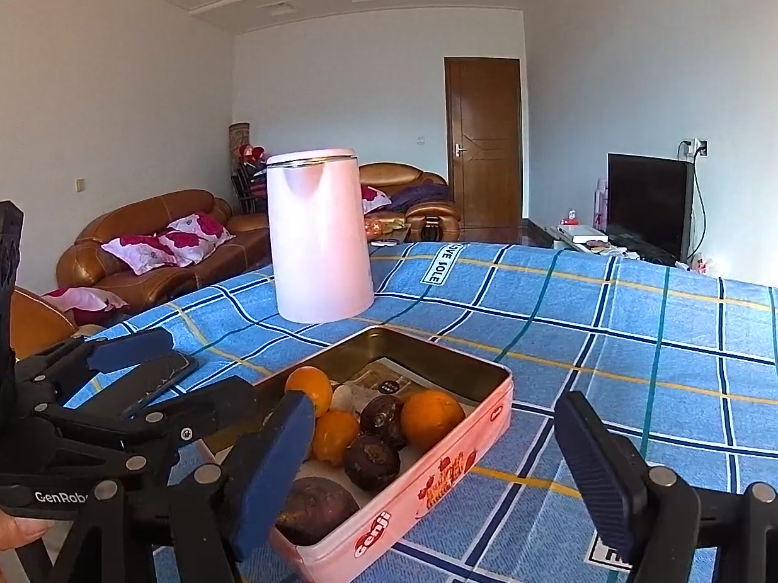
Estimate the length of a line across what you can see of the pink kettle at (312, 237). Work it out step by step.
Physical size ≈ 12.4 cm
Opposite edges: (270, 242), (365, 231)
Size in the image = √((365 − 270)² + (242 − 231)²) = 96 px
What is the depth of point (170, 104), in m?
2.753
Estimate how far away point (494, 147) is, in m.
4.270
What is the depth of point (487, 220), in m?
4.543
